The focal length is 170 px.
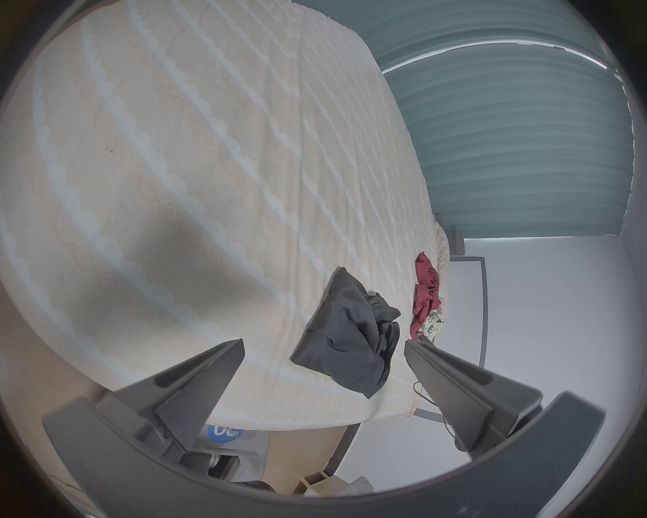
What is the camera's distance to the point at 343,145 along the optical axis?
12.54 inches

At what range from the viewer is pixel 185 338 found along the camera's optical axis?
0.123 metres

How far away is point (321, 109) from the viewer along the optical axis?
27.2cm

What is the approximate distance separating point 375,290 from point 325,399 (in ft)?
0.847

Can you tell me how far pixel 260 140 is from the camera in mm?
184

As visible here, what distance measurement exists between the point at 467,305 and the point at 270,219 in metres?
1.712

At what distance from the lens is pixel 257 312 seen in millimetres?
181

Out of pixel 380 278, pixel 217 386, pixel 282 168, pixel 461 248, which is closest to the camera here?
pixel 217 386

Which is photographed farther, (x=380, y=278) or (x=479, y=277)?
(x=479, y=277)

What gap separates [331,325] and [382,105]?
841 millimetres

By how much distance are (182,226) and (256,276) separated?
90mm

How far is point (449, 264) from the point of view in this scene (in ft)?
5.055

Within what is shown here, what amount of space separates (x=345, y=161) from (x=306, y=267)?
0.762ft

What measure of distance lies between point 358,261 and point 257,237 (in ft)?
0.709

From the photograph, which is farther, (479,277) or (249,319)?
(479,277)

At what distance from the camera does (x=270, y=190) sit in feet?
0.645

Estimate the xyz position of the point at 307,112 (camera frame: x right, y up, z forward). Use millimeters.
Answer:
(-25, 247, 242)

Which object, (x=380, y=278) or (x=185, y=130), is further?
(x=380, y=278)

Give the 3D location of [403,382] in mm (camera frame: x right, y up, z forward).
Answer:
(377, -571, 662)

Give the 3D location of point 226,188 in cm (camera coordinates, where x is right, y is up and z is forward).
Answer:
(-9.8, 7.2, 15.8)

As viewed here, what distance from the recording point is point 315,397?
0.791ft

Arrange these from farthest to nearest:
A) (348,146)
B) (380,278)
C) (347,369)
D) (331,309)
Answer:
(380,278) → (348,146) → (347,369) → (331,309)

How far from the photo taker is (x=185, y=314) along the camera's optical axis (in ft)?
0.413
